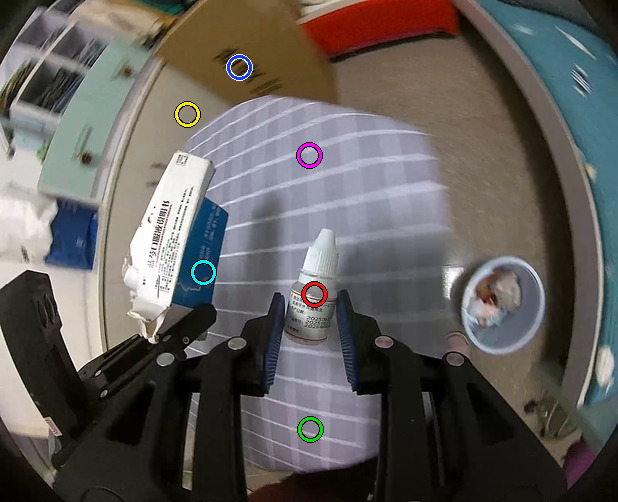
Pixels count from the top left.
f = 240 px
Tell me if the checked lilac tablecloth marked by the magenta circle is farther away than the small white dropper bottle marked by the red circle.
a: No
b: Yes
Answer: b
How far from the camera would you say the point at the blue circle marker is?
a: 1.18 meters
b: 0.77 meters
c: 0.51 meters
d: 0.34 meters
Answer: b
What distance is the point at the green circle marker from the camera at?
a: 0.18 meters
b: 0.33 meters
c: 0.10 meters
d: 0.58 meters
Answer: a
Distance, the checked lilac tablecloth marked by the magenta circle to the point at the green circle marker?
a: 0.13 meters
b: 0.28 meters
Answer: b
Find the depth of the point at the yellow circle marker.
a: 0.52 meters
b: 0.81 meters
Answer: b
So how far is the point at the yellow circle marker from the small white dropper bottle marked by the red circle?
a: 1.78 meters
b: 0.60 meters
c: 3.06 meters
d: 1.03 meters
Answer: d
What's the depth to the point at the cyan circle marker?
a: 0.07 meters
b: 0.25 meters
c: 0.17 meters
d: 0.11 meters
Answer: c
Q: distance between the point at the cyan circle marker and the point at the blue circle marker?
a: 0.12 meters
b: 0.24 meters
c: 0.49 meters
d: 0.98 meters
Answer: d
